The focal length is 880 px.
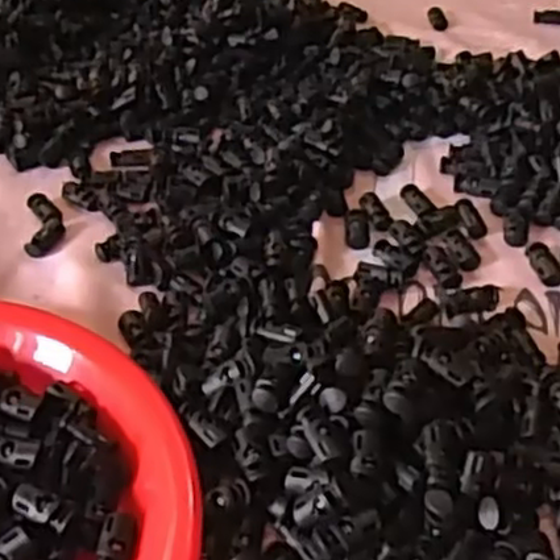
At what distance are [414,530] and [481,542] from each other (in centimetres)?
2.6

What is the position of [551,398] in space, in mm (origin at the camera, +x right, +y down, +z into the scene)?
(120, 52, 397)

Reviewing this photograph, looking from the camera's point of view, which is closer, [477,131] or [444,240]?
[444,240]

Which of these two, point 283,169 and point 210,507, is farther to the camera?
point 283,169

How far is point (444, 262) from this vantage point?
1.592 feet

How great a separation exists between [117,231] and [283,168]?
4.11 inches

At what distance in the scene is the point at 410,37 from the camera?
684 millimetres

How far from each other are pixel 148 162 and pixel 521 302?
0.24 m

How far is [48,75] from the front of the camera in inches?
25.36

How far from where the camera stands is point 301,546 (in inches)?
14.07

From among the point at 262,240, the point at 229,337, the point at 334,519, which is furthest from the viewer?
the point at 262,240

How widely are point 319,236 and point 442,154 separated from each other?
0.11 metres

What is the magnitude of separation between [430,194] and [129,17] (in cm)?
33.2

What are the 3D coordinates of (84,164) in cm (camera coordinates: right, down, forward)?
(-12.7, -7.6, 56.6)

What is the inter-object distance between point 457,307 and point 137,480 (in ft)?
0.61

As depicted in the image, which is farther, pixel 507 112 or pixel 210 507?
pixel 507 112

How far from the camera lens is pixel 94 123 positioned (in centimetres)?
58.9

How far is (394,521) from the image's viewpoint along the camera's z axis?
0.36 m

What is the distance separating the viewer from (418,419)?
1.248ft

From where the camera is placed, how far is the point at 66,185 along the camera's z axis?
0.55m

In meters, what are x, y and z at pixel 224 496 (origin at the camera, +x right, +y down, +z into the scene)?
(-0.023, 0.088, 0.366)

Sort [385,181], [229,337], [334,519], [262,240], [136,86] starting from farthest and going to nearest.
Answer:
[136,86], [385,181], [262,240], [229,337], [334,519]

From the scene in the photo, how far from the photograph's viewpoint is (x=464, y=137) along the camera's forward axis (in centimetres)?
57.7
